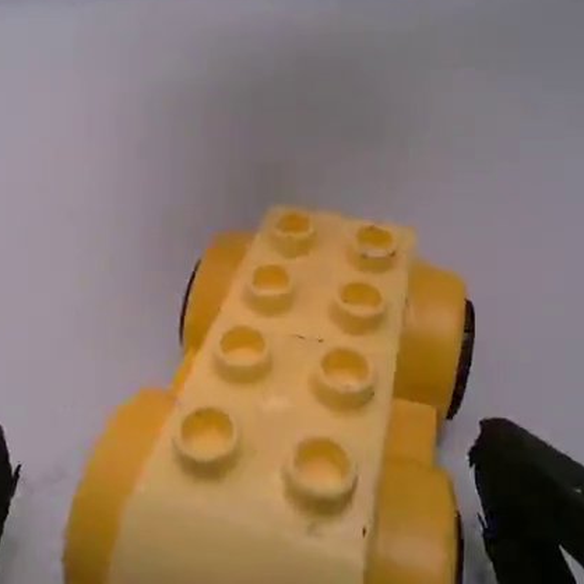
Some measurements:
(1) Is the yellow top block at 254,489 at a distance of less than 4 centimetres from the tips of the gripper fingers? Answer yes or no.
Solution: Yes.
